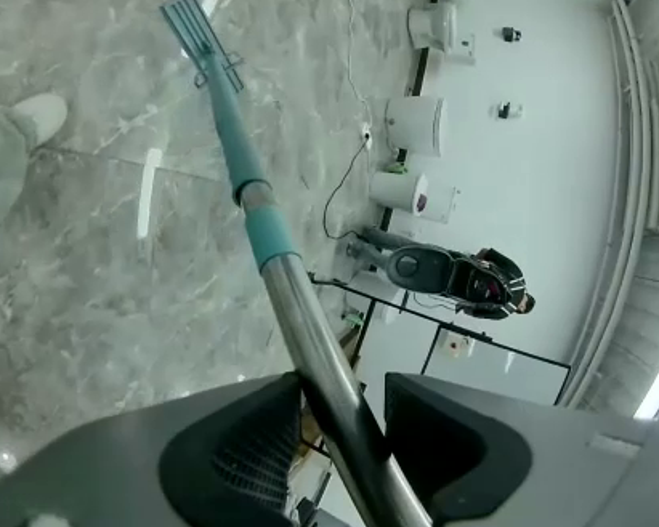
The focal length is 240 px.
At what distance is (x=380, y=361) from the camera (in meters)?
2.86

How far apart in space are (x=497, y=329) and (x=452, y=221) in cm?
128.7

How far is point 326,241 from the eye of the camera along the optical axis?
61.63 inches

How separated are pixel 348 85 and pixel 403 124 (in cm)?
83.2

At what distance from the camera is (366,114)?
1524mm

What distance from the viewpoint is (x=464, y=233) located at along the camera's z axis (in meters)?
2.36

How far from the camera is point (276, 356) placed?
1408mm

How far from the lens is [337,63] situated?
1.04 metres

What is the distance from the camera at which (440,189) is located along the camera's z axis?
6.777 feet

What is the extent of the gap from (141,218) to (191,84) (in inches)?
15.12

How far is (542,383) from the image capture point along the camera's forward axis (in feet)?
3.61

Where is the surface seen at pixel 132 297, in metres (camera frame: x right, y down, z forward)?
(-0.544, 0.093, 0.569)

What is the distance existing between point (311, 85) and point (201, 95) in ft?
1.90

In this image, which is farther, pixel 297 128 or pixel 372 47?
pixel 372 47

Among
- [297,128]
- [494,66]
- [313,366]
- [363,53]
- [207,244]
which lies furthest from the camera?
[494,66]

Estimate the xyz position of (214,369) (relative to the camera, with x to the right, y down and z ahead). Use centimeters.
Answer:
(-49.6, 45.1, 94.3)

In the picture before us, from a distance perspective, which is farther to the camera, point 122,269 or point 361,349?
point 361,349

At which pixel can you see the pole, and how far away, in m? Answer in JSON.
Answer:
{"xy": [326, 380], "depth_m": 0.093}
